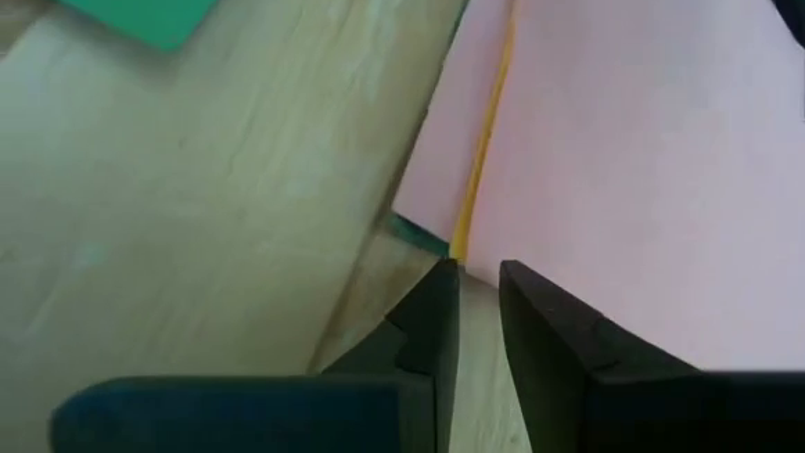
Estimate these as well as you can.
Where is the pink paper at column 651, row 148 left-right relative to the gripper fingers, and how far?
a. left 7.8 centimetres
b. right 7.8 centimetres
b. right 7.8 centimetres
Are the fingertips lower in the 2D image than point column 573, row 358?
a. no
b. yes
a. no
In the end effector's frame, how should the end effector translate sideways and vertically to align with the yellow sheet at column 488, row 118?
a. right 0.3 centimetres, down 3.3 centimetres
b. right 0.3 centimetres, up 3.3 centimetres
b. right 0.3 centimetres, up 3.3 centimetres
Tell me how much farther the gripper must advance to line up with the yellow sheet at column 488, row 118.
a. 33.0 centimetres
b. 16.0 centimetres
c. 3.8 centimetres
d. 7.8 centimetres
c. 3.8 centimetres
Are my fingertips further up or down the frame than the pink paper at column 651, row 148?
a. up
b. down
b. down
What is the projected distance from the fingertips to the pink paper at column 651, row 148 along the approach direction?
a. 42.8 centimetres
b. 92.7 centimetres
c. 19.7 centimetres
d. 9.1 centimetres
d. 9.1 centimetres
